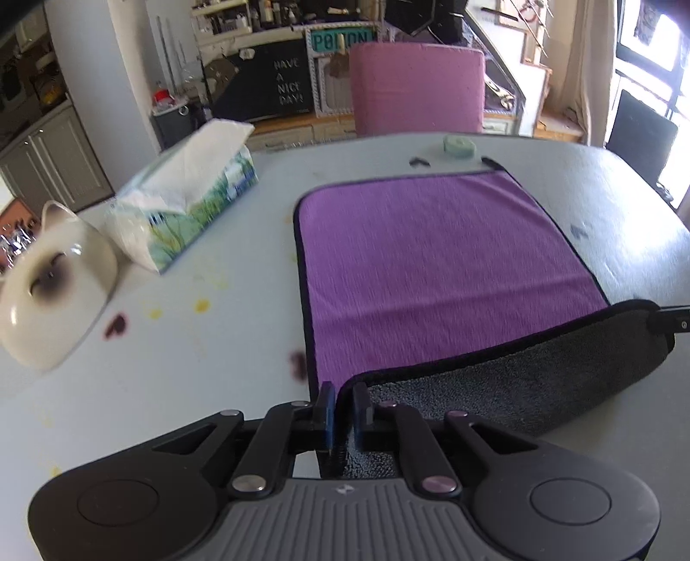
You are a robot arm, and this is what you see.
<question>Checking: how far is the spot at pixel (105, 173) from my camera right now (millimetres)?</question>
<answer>1555 millimetres</answer>
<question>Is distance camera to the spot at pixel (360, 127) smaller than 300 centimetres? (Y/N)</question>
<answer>Y</answer>
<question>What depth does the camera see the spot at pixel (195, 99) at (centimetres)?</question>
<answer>158.0 centimetres</answer>
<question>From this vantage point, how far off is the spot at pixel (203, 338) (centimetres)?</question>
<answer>24.8 centimetres</answer>
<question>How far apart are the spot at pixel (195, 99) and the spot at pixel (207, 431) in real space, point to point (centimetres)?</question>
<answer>226.9 centimetres</answer>
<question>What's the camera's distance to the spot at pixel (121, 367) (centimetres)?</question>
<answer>23.4 centimetres</answer>
